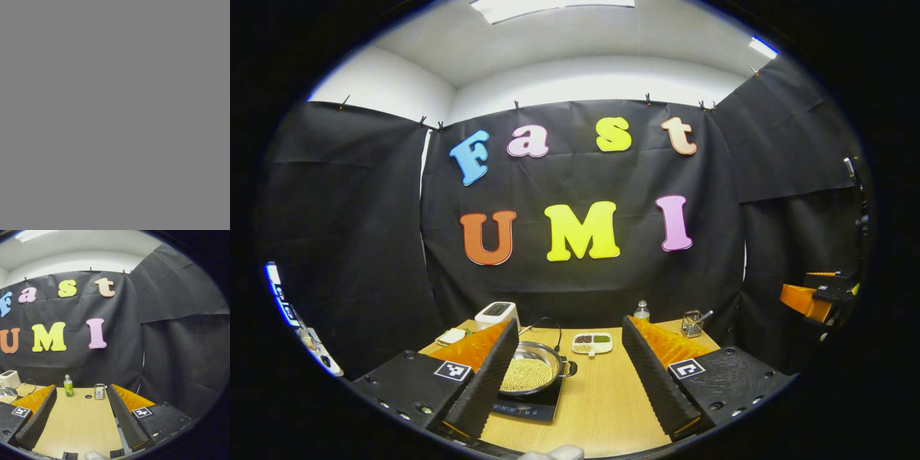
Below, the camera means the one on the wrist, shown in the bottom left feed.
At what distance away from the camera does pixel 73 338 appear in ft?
2.881

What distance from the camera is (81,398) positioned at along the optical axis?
62.5cm

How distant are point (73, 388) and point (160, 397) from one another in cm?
76.5

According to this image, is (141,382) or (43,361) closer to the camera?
(43,361)

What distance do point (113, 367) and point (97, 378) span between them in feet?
0.666

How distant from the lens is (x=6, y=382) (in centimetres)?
40.7

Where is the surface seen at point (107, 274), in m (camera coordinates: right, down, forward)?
(0.003, -0.901, 0.913)

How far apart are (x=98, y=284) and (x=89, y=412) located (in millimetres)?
1261

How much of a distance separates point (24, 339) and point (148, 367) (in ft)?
4.091

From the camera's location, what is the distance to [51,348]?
833 mm

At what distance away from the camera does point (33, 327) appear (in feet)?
2.512

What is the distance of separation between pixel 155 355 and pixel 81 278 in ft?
3.736

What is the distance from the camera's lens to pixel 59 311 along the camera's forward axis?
0.842m

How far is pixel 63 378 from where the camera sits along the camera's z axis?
0.863 meters

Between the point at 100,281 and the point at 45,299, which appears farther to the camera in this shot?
the point at 100,281

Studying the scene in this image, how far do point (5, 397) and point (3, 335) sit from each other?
73.8 cm

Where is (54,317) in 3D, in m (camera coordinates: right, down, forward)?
(-0.571, -0.316, 0.832)

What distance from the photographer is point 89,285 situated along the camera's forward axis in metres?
0.885

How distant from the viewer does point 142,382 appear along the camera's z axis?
0.975 metres

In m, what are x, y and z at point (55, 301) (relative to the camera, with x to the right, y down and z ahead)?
(-0.560, -0.520, 0.820)
